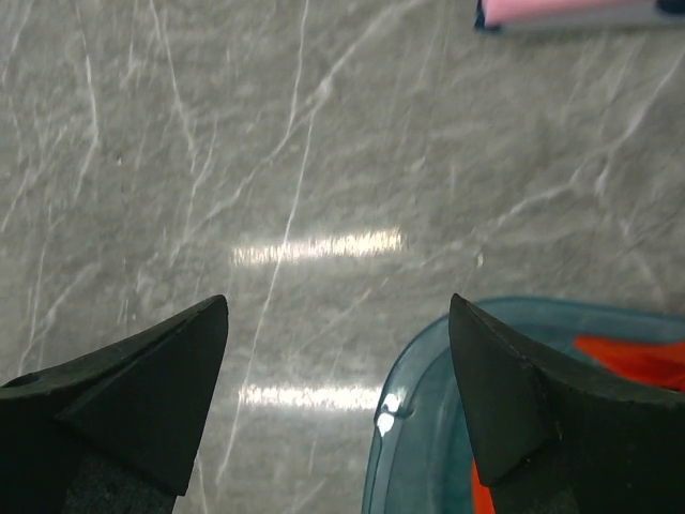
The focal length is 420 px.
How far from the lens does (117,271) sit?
0.420m

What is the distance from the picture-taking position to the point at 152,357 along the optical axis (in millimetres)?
95

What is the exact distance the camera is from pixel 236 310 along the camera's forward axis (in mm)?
367

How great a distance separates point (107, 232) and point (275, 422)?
0.847ft

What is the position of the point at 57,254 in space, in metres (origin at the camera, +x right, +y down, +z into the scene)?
(-0.320, -0.001, 0.453)

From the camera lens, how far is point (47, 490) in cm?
6.6

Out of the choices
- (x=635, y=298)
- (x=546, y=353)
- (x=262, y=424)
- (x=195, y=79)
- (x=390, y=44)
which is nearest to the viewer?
(x=546, y=353)

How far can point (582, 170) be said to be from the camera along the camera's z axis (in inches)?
10.81

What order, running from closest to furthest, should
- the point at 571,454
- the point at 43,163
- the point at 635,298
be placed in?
the point at 571,454, the point at 635,298, the point at 43,163

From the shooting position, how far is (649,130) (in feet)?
0.860

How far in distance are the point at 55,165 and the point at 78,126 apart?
5.2 cm

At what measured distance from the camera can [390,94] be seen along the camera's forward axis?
32.4 centimetres

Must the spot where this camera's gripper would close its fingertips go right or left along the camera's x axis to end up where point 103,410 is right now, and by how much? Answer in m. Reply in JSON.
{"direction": "left", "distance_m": 0.040}

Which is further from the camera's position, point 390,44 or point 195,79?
point 195,79

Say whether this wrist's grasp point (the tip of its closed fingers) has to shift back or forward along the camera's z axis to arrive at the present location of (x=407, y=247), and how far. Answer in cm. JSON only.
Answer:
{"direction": "forward", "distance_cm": 16.6}

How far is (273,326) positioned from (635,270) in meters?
0.265

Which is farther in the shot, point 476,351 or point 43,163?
point 43,163

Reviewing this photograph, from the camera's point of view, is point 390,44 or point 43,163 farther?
point 43,163

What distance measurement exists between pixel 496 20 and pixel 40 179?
0.489m

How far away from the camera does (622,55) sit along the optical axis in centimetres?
26.9

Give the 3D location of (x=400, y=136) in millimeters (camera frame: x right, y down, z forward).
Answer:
(38, -90, 320)

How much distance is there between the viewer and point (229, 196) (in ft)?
1.227

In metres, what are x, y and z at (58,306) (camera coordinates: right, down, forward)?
(-0.316, 0.056, 0.450)

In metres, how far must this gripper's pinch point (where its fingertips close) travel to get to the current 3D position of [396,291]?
0.172

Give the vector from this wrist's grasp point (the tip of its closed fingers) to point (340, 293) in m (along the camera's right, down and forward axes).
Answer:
(-0.003, 0.012, 0.183)

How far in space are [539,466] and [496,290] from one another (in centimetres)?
22.5

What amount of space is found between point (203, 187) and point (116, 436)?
0.332 metres
